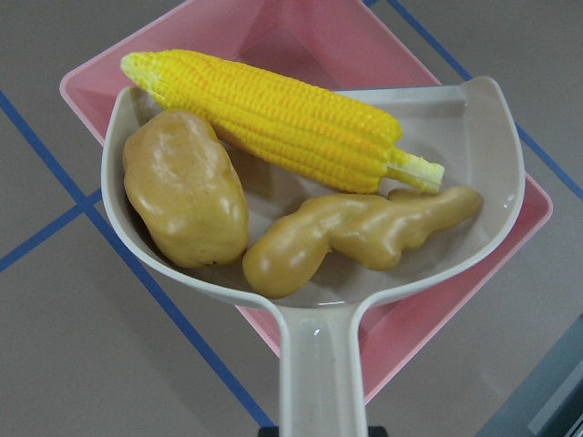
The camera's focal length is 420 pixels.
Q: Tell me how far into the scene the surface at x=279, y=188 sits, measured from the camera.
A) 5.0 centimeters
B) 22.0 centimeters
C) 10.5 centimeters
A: B
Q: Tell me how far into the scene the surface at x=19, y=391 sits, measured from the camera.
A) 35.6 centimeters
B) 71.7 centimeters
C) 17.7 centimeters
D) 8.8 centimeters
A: A
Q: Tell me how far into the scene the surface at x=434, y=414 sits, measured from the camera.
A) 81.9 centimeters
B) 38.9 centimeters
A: B
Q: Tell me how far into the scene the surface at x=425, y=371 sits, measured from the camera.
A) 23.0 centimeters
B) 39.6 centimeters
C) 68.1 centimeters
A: B
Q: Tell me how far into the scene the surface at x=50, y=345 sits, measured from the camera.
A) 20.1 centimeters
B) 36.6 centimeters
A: B
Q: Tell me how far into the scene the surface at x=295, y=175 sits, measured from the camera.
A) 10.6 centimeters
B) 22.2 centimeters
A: B
